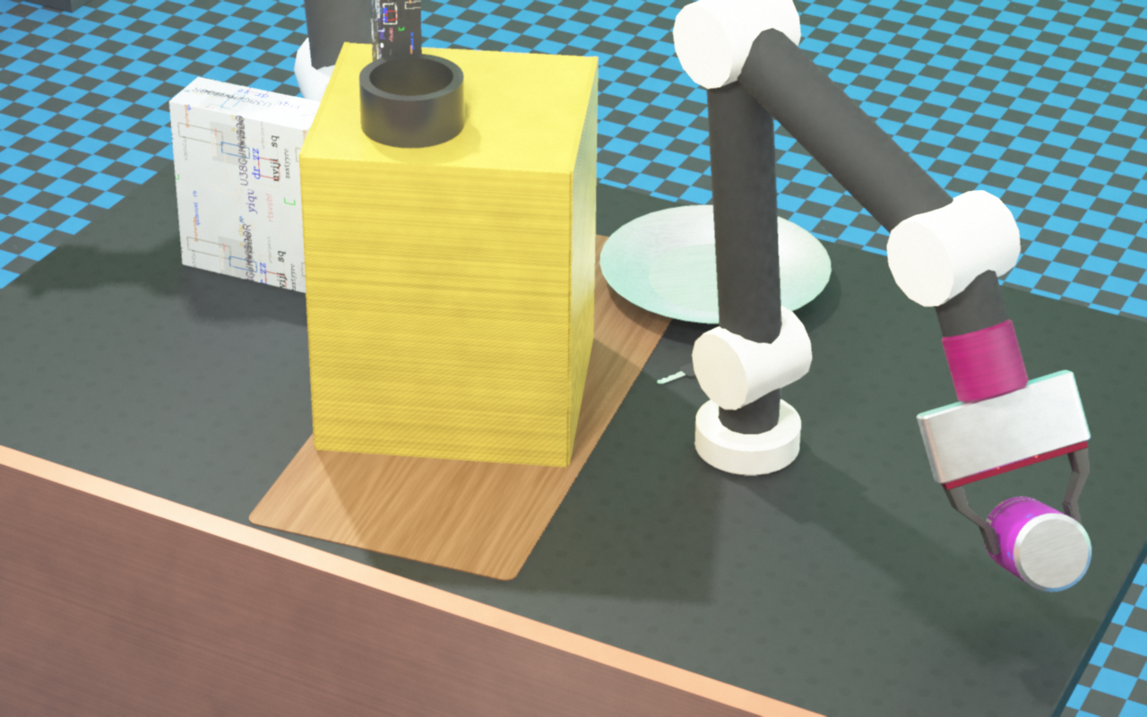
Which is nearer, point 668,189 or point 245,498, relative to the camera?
point 245,498

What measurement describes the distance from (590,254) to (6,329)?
2.009 feet

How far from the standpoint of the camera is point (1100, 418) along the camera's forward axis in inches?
101.76

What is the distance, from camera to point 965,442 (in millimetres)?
2234

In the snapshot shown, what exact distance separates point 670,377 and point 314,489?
392 mm

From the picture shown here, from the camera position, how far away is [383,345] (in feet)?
8.041

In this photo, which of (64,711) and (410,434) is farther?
(410,434)

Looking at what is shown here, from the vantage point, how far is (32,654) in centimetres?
216.4

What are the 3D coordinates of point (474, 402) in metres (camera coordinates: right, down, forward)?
(-0.093, 0.042, 2.475)

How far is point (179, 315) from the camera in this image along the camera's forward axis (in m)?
2.728

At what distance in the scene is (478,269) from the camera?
7.857ft

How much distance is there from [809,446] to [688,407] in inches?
5.20

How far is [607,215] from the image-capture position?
2912 millimetres

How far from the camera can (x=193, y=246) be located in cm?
279.5

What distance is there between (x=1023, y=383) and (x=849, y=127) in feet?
0.863

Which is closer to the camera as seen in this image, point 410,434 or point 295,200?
point 410,434

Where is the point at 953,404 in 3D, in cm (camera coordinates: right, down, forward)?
(32.5, 3.9, 225.1)
